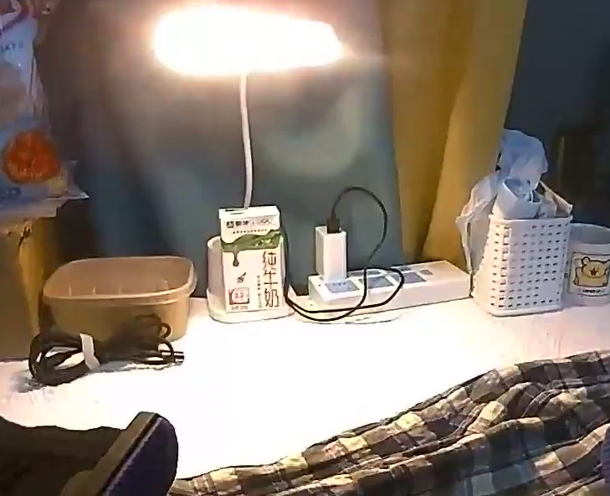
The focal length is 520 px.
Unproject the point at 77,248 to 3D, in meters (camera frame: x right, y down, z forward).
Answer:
(-0.292, -0.003, 0.612)

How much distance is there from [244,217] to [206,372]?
16.7cm

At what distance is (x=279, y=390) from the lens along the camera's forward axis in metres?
0.43

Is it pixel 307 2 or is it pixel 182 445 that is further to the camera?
pixel 307 2

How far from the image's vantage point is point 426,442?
33.9 cm

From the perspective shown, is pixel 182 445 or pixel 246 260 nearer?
pixel 182 445

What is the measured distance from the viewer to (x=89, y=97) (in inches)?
21.64

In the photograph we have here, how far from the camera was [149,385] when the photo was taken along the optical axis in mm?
437

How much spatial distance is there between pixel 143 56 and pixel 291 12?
0.17m

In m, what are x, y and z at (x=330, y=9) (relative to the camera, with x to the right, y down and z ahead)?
(0.018, -0.237, 0.474)

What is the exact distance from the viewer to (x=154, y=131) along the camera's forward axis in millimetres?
553

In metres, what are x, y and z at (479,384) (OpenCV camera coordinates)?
(0.138, 0.109, 0.386)

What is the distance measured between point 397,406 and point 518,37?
419mm

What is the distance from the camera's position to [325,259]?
0.60 m

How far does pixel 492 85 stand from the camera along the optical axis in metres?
0.54

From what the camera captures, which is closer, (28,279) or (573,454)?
(573,454)

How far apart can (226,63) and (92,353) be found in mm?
295

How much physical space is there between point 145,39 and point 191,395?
1.194ft

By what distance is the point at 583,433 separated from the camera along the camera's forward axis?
305mm

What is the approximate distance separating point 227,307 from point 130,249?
0.529ft

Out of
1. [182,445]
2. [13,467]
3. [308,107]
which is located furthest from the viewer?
[308,107]

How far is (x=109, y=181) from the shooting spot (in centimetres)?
59.3

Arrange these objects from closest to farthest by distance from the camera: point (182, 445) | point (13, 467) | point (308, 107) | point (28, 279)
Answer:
point (13, 467)
point (182, 445)
point (28, 279)
point (308, 107)
